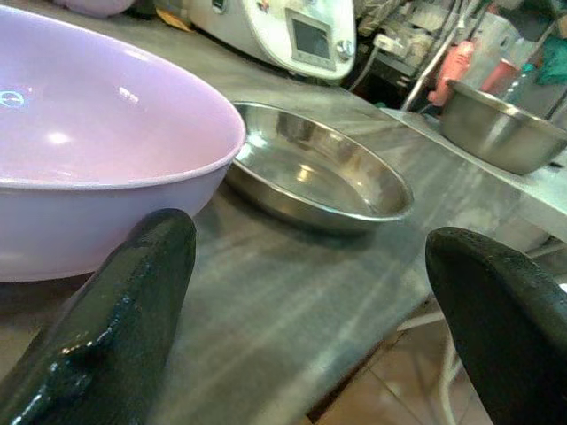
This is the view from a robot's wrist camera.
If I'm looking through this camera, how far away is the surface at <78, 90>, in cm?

roughly 17.4 cm

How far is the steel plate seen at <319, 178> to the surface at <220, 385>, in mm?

roughly 195 mm

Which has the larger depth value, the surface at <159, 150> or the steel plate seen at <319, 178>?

the steel plate seen at <319, 178>

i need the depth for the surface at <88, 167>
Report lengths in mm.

roughly 167 mm

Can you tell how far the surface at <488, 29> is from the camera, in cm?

roughly 83.3 cm

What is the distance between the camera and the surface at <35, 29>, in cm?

roughly 15.8 cm

